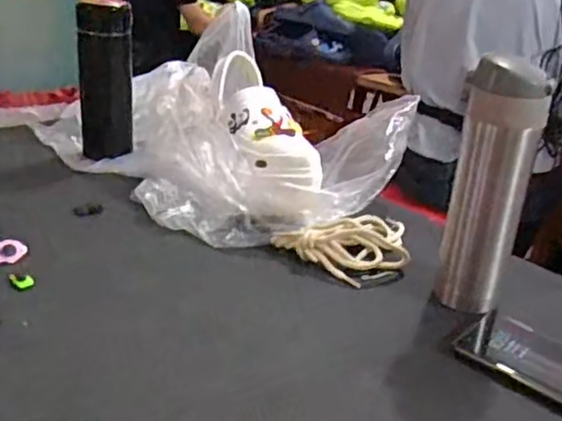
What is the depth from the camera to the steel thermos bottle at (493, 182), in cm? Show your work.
Edge pixels: (515, 57), (469, 313)
Physical size across the view ~ 23.4 cm
Size in pixels = sqrt((515 - 469)**2 + (313 - 57)**2) = 260 px
Focal length ~ 640 px
Depth = focal length * physical size / size in pixels = 640 * 23.4 / 260 = 57.6 cm
